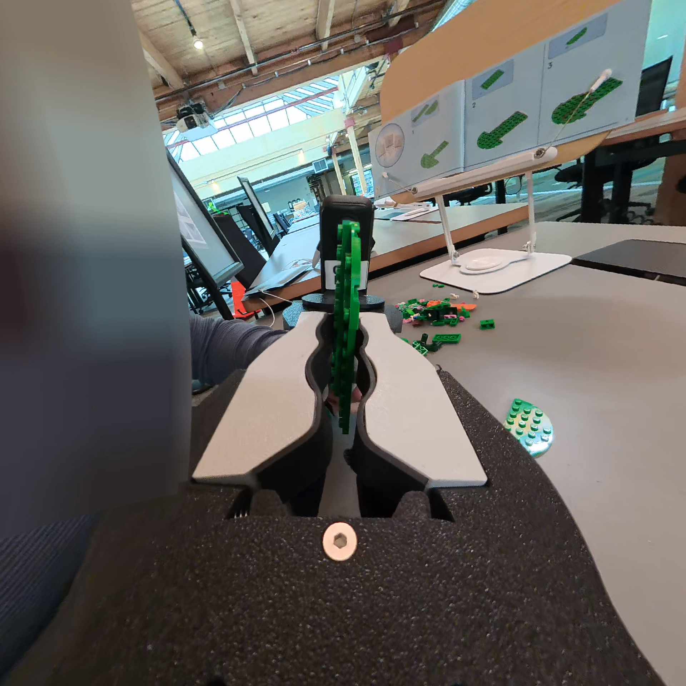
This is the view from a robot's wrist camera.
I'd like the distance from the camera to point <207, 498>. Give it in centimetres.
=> around 5.9 centimetres
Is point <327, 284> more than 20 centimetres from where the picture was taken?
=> yep
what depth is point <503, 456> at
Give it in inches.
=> around 2.7 inches
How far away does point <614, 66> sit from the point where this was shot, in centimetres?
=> around 33.3 centimetres
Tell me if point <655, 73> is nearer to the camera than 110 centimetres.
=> nope
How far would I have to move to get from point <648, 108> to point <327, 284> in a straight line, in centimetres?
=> around 339.0 centimetres
